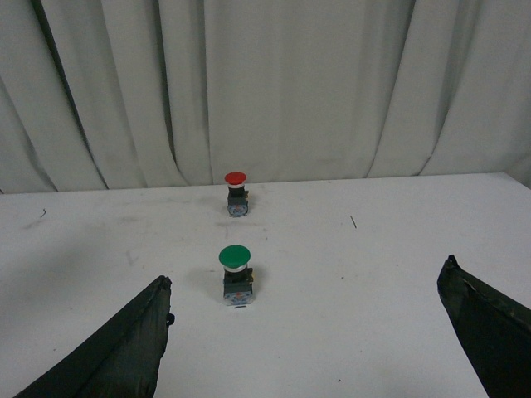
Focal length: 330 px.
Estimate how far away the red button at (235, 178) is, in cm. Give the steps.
Actual size ≈ 3.6 cm
Edges: (225, 178), (246, 178)
Apparent size = 246 − 225 = 21 px
Depth = focal length × actual size / apparent size = 330 × 3.6 / 21 = 56.6 cm
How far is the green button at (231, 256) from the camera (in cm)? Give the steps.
Actual size ≈ 3.6 cm
Edges: (219, 256), (250, 256)
Apparent size = 250 − 219 = 31 px
Depth = focal length × actual size / apparent size = 330 × 3.6 / 31 = 38.3 cm
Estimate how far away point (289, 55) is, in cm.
55.4
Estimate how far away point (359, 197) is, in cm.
65.5
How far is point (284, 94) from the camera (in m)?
0.59
